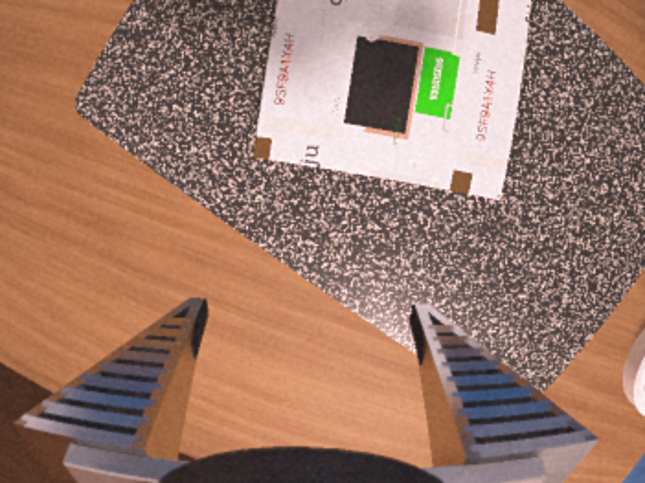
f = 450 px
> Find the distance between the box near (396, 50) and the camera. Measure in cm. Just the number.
20.2
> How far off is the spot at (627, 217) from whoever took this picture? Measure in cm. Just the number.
24.5
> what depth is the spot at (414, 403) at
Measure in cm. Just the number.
28.4
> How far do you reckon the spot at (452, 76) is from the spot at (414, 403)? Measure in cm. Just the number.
20.6
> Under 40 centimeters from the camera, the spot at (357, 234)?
yes
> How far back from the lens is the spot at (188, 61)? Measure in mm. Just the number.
237
